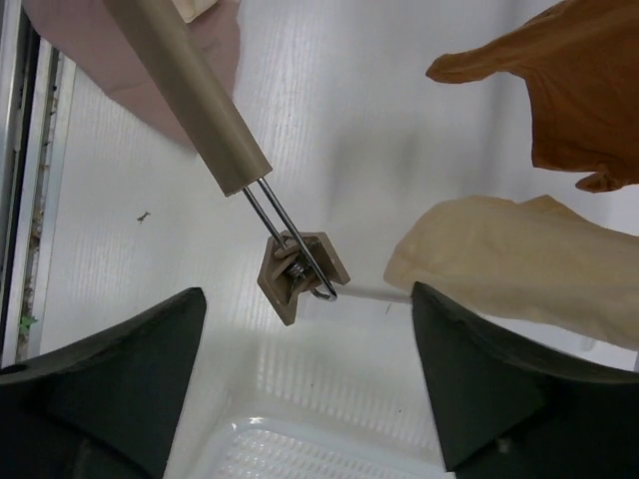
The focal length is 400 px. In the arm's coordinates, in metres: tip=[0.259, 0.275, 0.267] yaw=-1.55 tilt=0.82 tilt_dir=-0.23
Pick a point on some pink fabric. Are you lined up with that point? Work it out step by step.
Pink fabric: pixel (78, 27)
Going straight down, the gripper lands at: (307, 293)
Error right in the picture ≈ -0.142 m
Error up in the picture ≈ 0.187 m
Picture right, in the arm's axes = (cos(yaw), sin(yaw)) = (cos(-1.55), sin(-1.55)) = (0.021, -1.000)
Picture up, in the arm's axes = (-sin(yaw), cos(yaw)) = (1.000, 0.021)
Move = error right × picture right + error up × picture up = -0.142 × (0.021, -1.000) + 0.187 × (1.000, 0.021) = (0.184, 0.146) m
New position = tip + move = (0.259, 0.275) + (0.184, 0.146) = (0.443, 0.421) m
Length of the move = √(0.184² + 0.146²) = 0.235 m
Lined up (within 0.02 m)? 0.235 ≥ 0.02, so no
